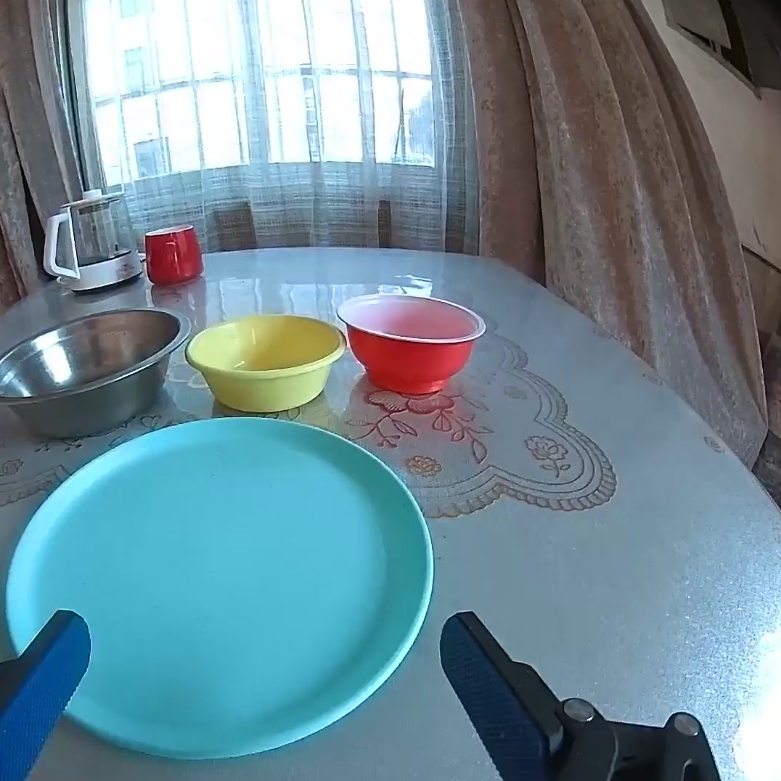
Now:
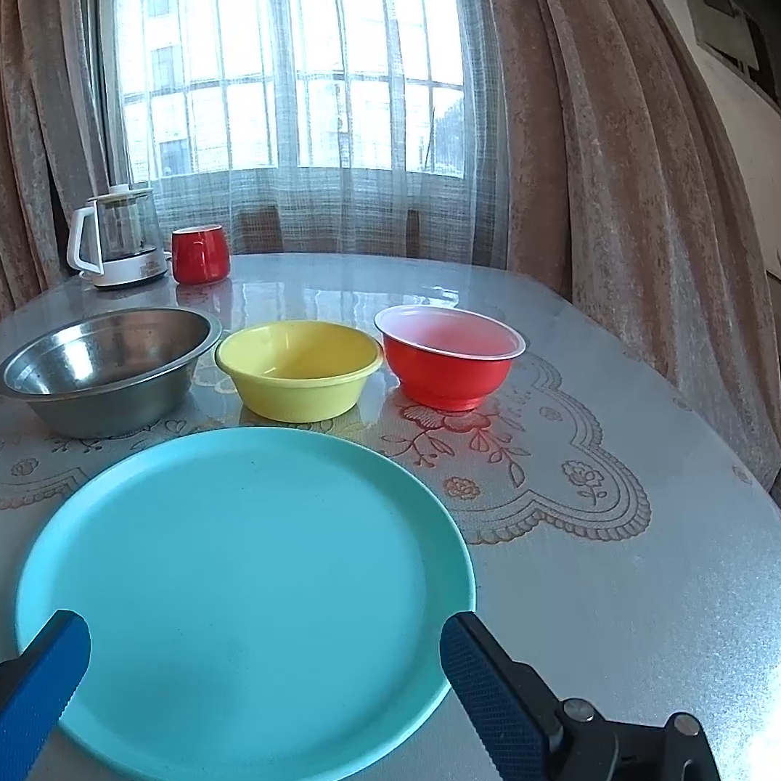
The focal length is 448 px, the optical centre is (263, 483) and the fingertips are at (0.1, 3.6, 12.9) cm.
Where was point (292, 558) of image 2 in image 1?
[262, 538]
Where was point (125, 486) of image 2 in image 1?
[103, 481]
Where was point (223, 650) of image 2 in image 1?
[199, 628]
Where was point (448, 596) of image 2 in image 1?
[408, 568]
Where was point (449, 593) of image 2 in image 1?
[408, 564]
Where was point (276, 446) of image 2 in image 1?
[246, 435]
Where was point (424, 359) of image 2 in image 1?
[386, 346]
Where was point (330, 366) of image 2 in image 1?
[295, 357]
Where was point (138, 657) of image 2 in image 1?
[125, 639]
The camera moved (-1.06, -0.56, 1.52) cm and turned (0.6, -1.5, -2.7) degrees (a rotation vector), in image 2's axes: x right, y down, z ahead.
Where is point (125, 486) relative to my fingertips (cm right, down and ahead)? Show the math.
Same point in image 1: (103, 481)
Lens distortion: small
With the camera's turn undone = (103, 481) rotated by (-0.6, 1.5, 2.7) degrees = (116, 478)
Shift in x = 116 - 125 = -9 px, too small to triangulate
Depth: about 24.8 cm
Right of the camera: about -7.9 cm
Down from the camera: about 0.2 cm
Offset = (right, down, depth) - fingertips = (-7.9, 0.2, 24.8) - (0.1, 3.6, 12.9) = (-8.0, -3.4, 11.9) cm
Between the fingers? no
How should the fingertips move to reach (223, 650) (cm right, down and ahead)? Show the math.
Same point in image 1: (199, 628)
Lens distortion: too large to triangulate
Depth: about 17.0 cm
Right of the camera: about -1.6 cm
Down from the camera: about 6.7 cm
Offset = (right, down, depth) - fingertips = (-1.6, 6.7, 17.0) - (0.1, 3.6, 12.9) = (-1.7, 3.1, 4.1) cm
Between the fingers? no
